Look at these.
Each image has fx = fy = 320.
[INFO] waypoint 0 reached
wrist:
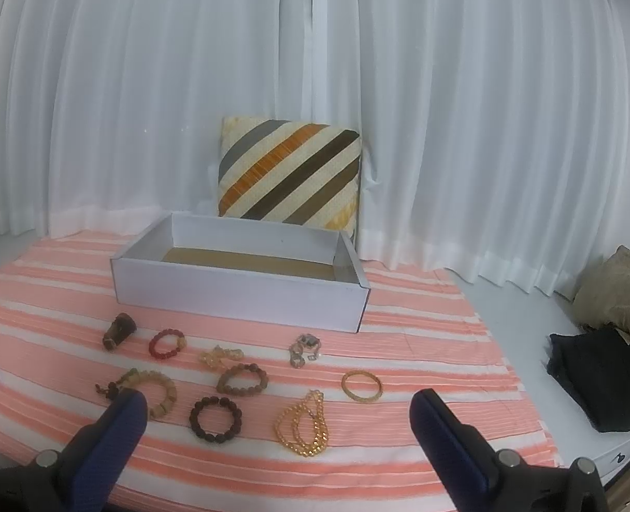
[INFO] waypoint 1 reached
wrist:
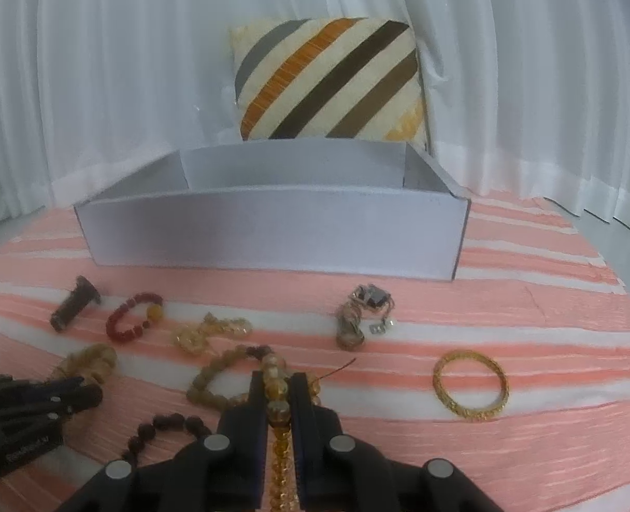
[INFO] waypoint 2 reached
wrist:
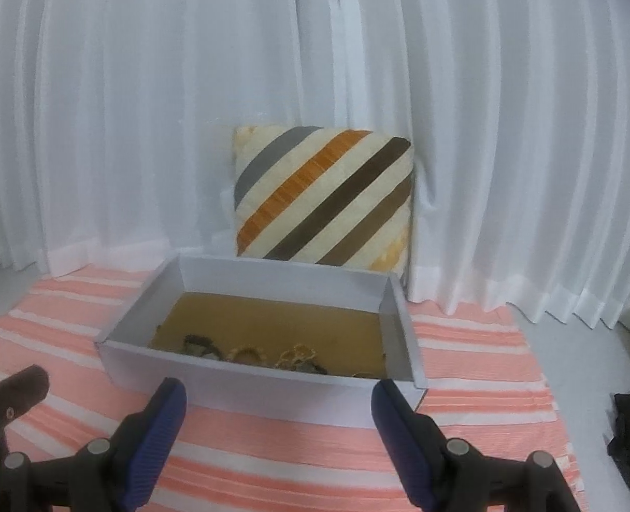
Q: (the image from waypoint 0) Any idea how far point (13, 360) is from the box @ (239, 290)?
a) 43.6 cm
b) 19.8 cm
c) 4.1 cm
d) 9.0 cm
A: a
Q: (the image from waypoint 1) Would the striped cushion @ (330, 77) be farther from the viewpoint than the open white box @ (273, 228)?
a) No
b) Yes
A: b
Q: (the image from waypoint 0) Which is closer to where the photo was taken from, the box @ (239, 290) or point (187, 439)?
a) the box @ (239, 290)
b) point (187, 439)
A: b
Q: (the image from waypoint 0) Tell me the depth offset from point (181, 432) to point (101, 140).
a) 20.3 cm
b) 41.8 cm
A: b
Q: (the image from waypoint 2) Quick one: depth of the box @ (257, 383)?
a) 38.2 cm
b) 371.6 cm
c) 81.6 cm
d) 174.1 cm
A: a
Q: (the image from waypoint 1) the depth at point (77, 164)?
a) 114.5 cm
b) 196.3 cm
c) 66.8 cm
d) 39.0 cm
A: c
